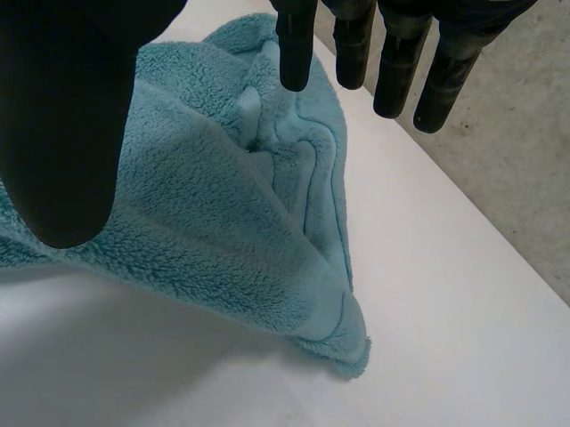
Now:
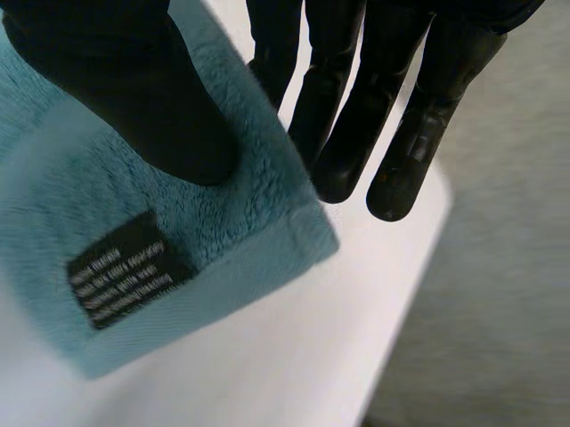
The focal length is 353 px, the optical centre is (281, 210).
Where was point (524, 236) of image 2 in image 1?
out of view
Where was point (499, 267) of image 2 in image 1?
out of view
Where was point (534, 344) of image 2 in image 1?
out of view
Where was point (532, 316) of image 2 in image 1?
out of view
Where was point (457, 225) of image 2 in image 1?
out of view
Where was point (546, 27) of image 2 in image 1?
out of view
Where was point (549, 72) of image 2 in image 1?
out of view
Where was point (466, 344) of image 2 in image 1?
out of view
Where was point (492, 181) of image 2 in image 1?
out of view
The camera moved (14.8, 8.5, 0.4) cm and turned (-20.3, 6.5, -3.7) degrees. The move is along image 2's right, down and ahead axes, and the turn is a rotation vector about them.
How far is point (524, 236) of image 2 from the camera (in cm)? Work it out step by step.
Same point in image 1: out of view, so can't triangulate
Estimated depth ≈ 61.3 cm
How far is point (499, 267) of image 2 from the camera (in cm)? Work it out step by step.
Same point in image 1: out of view, so can't triangulate
Estimated depth ≈ 66.7 cm
